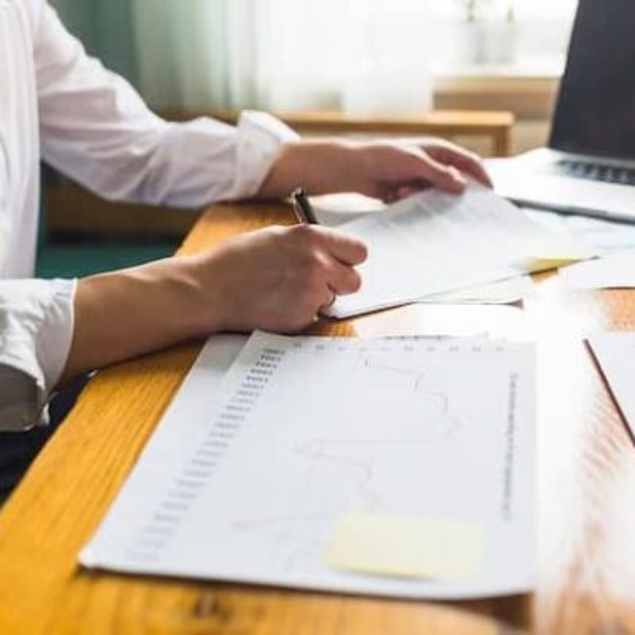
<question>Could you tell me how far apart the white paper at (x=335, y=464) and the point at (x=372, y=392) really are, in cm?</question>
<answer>The point at (x=372, y=392) lies at a distance from the white paper at (x=335, y=464) of about 8.9cm.</answer>
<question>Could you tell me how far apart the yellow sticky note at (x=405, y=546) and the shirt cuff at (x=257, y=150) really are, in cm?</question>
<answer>The shirt cuff at (x=257, y=150) lies at a distance from the yellow sticky note at (x=405, y=546) of about 63.5cm.</answer>
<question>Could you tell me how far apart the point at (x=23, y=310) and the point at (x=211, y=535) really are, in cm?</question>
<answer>The point at (x=211, y=535) lies at a distance from the point at (x=23, y=310) of about 24.6cm.</answer>
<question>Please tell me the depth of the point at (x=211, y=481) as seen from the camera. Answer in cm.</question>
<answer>The estimated depth of the point at (x=211, y=481) from the camera is 92.7cm.</answer>
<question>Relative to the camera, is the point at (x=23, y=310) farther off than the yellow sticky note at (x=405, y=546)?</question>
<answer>Yes.</answer>
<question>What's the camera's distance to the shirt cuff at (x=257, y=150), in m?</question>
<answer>The camera is separated from the shirt cuff at (x=257, y=150) by 1.437m.</answer>
